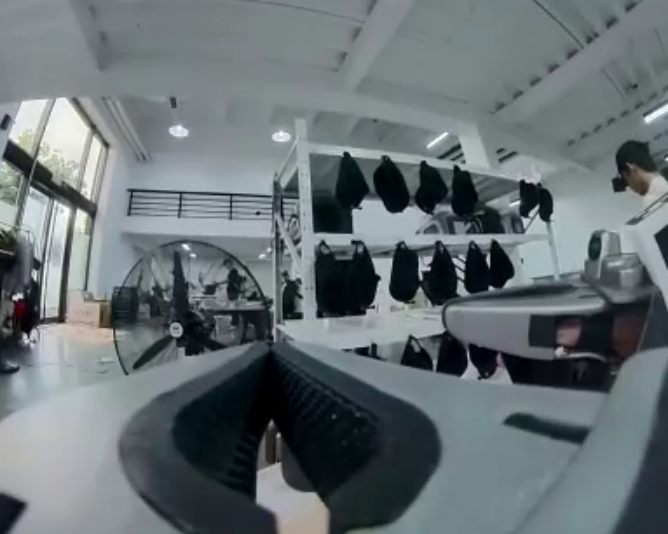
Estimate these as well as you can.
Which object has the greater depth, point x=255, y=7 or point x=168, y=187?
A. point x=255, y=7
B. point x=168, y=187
B

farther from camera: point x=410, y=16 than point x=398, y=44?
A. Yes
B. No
B

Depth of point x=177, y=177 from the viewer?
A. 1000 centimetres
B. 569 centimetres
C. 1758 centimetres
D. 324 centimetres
B

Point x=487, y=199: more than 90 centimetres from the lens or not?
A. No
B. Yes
B

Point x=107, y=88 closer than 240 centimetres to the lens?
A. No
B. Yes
B

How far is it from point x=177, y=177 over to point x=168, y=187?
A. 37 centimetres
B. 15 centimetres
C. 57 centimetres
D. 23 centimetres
A

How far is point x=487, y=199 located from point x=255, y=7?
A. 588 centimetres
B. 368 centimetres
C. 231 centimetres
C

